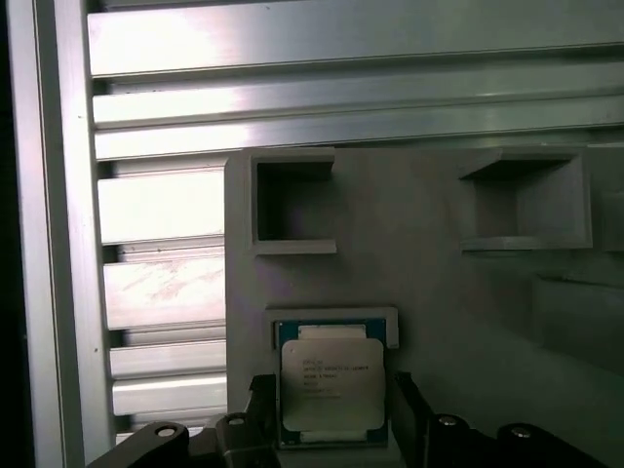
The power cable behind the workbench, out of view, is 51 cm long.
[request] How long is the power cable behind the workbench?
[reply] The power cable is 51 cm long.
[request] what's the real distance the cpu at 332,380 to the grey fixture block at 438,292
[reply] 63 mm
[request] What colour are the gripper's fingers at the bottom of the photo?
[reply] The gripper's fingers are black.
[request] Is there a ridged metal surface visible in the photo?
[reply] Yes, a ridged metal surface is visible.
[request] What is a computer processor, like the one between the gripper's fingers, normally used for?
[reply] It is used to carry out a computer's instructions and calculations.
